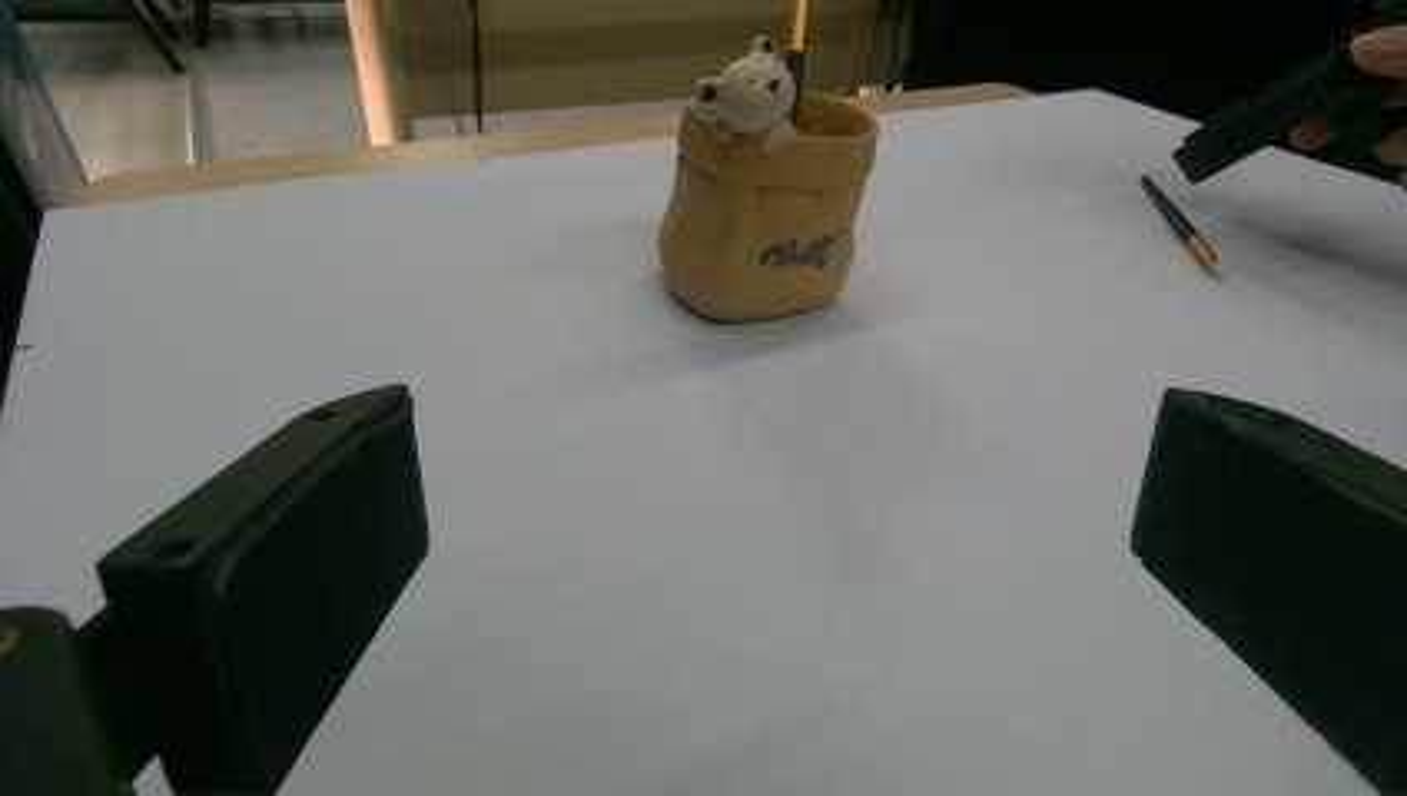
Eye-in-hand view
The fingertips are 0.091 m off the table.
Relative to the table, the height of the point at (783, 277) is 0.023 m.
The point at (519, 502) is 0.000 m above the table.
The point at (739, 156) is 0.070 m above the table.
